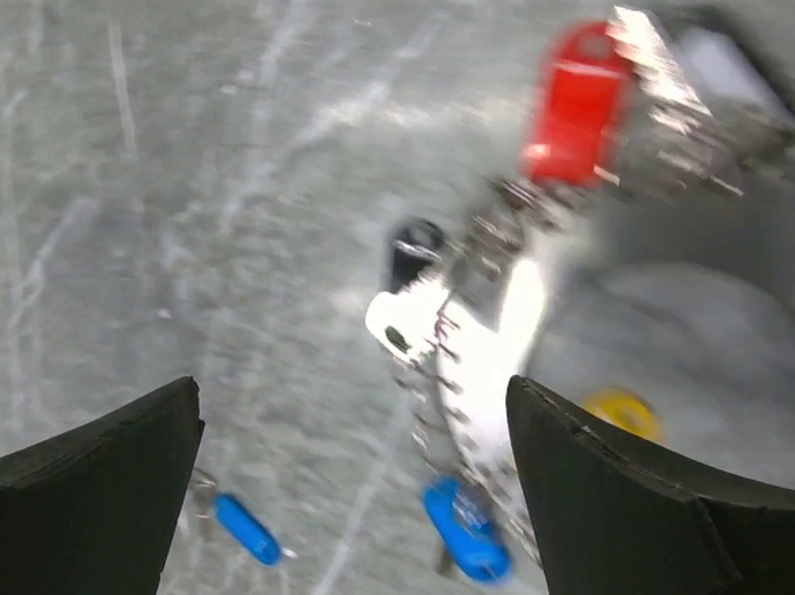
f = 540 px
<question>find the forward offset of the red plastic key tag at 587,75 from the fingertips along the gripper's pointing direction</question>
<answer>~2.6 inches</answer>
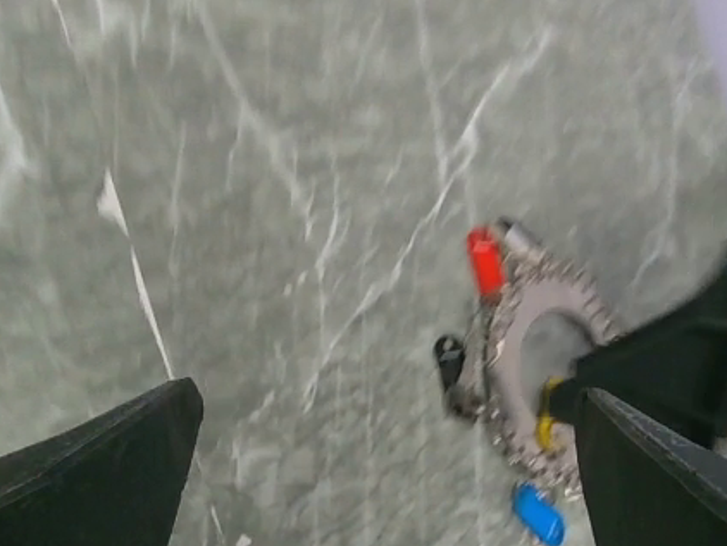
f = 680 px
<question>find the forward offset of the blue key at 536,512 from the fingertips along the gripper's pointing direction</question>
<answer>~3.3 inches</answer>
